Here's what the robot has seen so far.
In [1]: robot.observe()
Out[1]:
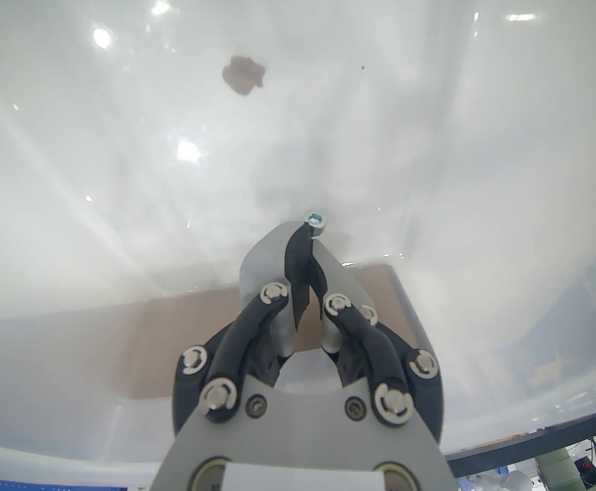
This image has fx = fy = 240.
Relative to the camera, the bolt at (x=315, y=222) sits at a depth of 0.127 meters.
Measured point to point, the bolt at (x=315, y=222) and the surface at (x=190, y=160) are 0.067 meters apart.
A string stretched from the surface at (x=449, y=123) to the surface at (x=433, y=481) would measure 0.123 meters.
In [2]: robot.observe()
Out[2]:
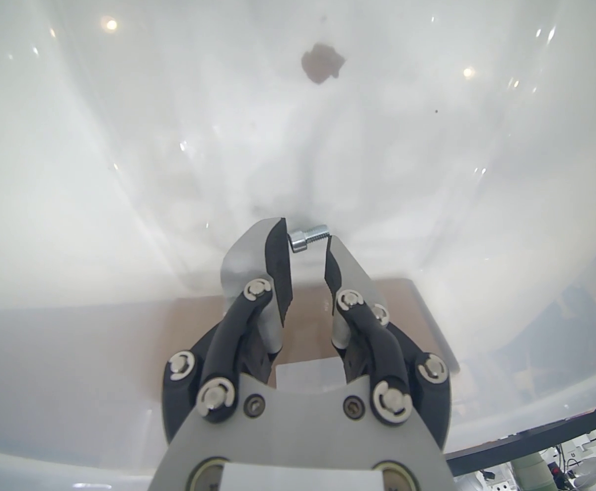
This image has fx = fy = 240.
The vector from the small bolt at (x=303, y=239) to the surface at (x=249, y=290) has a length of 0.046 meters.
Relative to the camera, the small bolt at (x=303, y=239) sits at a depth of 0.127 meters.
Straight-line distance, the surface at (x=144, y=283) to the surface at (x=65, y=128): 0.089 meters.
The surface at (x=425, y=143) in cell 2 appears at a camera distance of 0.105 meters.
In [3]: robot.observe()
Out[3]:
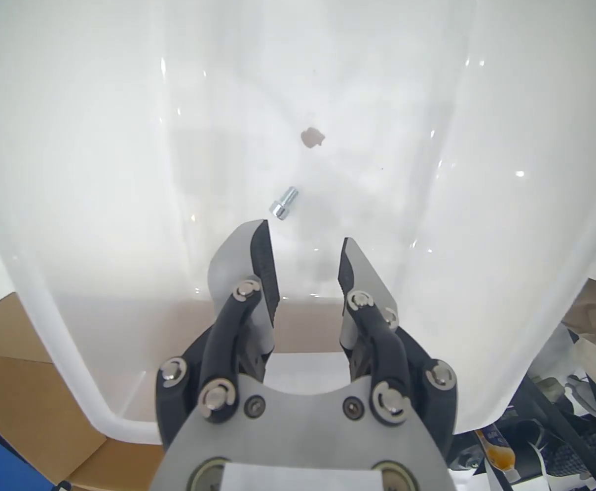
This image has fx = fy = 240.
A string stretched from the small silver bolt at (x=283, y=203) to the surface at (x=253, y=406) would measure 0.122 meters.
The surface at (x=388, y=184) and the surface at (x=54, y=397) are 0.338 meters apart.
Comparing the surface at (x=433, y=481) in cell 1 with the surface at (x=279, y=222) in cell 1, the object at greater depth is the surface at (x=279, y=222) in cell 1.
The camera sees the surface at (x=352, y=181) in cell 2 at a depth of 0.113 meters.
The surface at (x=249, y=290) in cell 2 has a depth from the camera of 0.093 meters.
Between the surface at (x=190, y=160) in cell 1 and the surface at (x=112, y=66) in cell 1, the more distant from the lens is the surface at (x=190, y=160) in cell 1.
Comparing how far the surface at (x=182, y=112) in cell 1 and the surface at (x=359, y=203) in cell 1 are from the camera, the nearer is the surface at (x=182, y=112) in cell 1.
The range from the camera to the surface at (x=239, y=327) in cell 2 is 0.079 meters.
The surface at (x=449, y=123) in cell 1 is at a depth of 0.100 meters.
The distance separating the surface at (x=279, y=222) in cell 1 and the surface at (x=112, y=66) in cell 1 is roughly 0.087 meters.
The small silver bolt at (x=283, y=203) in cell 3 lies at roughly 0.160 meters from the camera.
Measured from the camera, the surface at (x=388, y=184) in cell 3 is 0.161 meters away.
